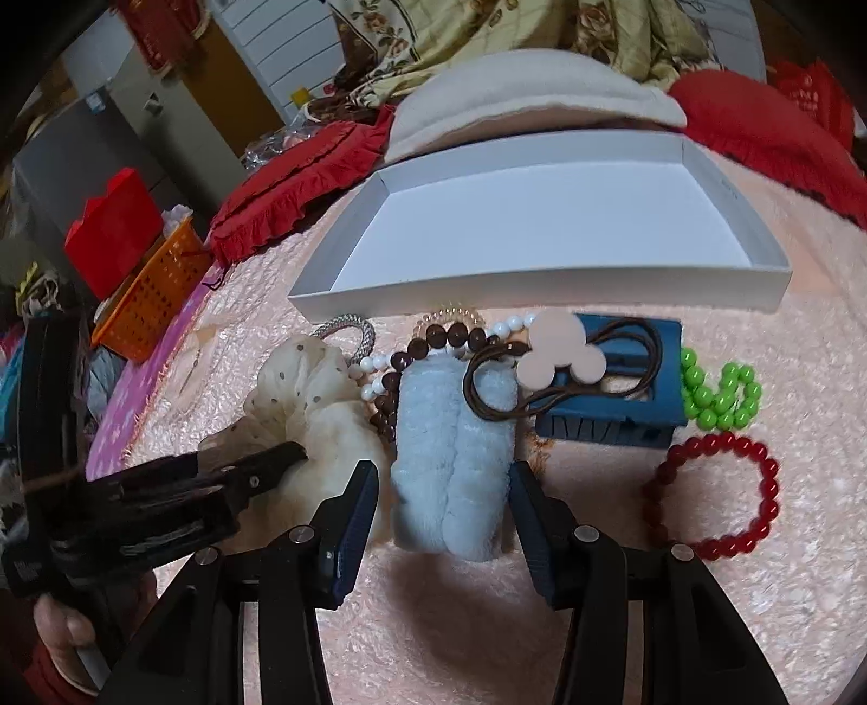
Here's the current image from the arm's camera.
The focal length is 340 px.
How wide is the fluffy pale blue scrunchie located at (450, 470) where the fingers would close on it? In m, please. Best guess: 0.043m.
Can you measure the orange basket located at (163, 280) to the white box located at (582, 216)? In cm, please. I get 65.9cm.
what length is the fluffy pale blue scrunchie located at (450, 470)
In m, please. I'd guess 0.074m.
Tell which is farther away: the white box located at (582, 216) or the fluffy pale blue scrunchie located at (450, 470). the white box
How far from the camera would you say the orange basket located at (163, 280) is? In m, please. About 0.443m.
